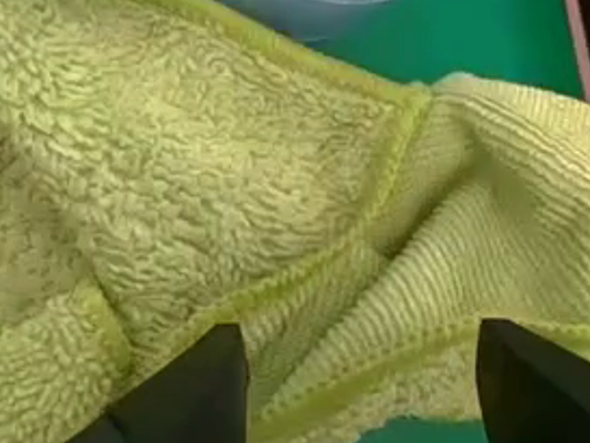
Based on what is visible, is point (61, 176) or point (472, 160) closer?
point (61, 176)

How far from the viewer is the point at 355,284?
0.139m

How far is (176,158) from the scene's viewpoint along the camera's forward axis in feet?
0.414

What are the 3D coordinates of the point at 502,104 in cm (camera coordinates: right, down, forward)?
(4.3, -2.4, 14.7)

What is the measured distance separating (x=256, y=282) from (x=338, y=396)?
0.027m

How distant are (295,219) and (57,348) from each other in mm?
49

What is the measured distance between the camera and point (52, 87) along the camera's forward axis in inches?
4.70

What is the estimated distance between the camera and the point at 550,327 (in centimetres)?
12.4

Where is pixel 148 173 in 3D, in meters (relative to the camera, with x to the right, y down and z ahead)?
(-0.026, -0.008, 0.124)

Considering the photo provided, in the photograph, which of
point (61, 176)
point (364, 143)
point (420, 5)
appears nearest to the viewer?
point (61, 176)

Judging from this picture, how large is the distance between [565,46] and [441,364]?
11.1 centimetres

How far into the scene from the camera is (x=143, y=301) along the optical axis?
0.418ft

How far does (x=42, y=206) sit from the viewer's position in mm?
137

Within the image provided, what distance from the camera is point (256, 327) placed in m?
0.128

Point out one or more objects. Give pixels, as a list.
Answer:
- lime-green towel (33, 182)

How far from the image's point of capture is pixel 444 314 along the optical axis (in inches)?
5.11

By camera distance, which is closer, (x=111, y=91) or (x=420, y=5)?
(x=111, y=91)
